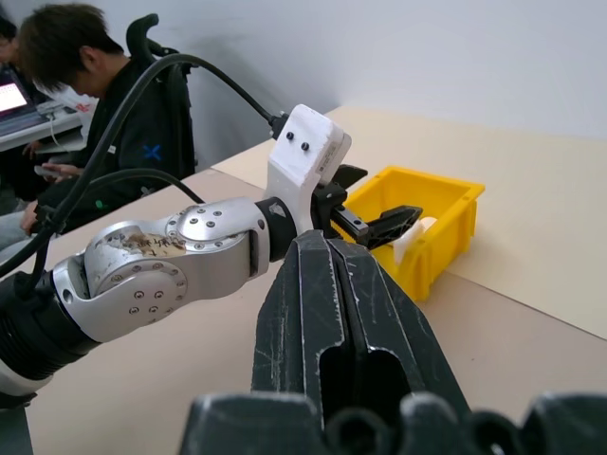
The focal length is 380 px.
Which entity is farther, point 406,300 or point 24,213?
point 24,213

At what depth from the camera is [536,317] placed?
322 mm

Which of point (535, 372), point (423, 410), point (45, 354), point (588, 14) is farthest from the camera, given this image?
point (588, 14)

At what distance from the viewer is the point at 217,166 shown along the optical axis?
78.2 centimetres

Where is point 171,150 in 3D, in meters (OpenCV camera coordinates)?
(-0.346, -0.205, 1.018)

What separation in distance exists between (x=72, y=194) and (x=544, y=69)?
2.132 ft

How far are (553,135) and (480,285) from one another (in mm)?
384

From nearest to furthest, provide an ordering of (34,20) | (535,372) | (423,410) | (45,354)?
(423,410) < (45,354) < (535,372) < (34,20)

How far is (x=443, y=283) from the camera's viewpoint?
0.369m

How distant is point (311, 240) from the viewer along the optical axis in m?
0.083

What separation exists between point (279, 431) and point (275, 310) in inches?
0.93

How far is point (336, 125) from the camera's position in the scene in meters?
0.239

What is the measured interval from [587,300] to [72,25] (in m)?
1.142

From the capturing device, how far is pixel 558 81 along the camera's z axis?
55.5 cm

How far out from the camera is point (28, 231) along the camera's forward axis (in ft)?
3.137

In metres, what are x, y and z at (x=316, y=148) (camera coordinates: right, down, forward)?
(0.012, -0.050, 0.242)

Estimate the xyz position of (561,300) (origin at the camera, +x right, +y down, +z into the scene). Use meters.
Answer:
(0.236, 0.067, 0.332)

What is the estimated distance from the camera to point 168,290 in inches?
9.10

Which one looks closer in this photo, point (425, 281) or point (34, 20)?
point (425, 281)

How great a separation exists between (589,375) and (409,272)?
0.481 ft

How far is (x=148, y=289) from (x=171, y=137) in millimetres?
875

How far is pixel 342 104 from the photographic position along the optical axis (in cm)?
90.4

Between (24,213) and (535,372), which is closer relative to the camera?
(535,372)
